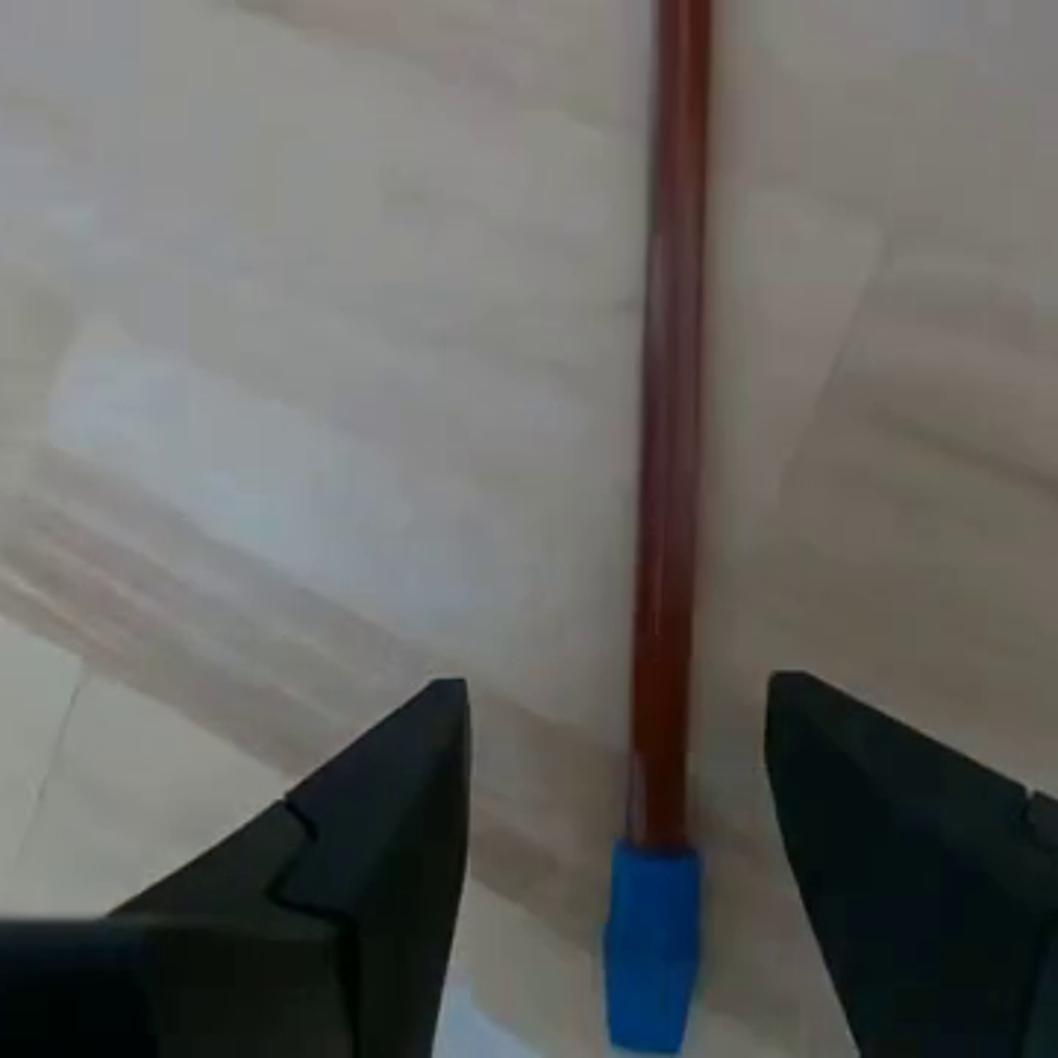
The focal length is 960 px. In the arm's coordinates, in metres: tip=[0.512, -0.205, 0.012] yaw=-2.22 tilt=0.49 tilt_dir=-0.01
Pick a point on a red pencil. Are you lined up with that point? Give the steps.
Red pencil: at (674, 442)
Spot straight below the gripper: (633, 693)
Offset right in the picture ~ 0.005 m
Offset up in the picture ~ 0.031 m
Picture right, in the arm's axes = (cos(yaw), sin(yaw)) = (cos(-2.22), sin(-2.22)) = (-0.605, -0.797)
Picture up, in the arm's axes = (-sin(yaw), cos(yaw)) = (0.797, -0.605)
Move = offset right * picture right + offset up * picture up = 0.005 * (-0.605, -0.797) + 0.031 * (0.797, -0.605) = (0.022, -0.023) m
Target = tip + move = (0.512, -0.205) + (0.022, -0.023) = (0.534, -0.228) m
Length of the move = sqrt(0.022**2 + (-0.023)**2) = 0.032 m
Lined up (within 0.02 m)? 0.032 >= 0.02, so no
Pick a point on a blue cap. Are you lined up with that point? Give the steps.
Blue cap: at (648, 938)
Spot straight below the gripper: (633, 693)
Offset right in the picture ~ 0.002 m
Offset up in the picture ~ -0.030 m
Picture right, in the arm's axes = (cos(yaw), sin(yaw)) = (cos(-2.22), sin(-2.22)) = (-0.605, -0.797)
Picture up, in the arm's axes = (-sin(yaw), cos(yaw)) = (0.797, -0.605)
Move = offset right * picture right + offset up * picture up = 0.002 * (-0.605, -0.797) + (-0.030) * (0.797, -0.605) = (-0.025, 0.017) m
Target = tip + move = (0.512, -0.205) + (-0.025, 0.017) = (0.487, -0.188) m
Length of the move = sqrt((-0.025)**2 + 0.017**2) = 0.030 m
Lined up (within 0.02 m)? 0.030 >= 0.02, so no
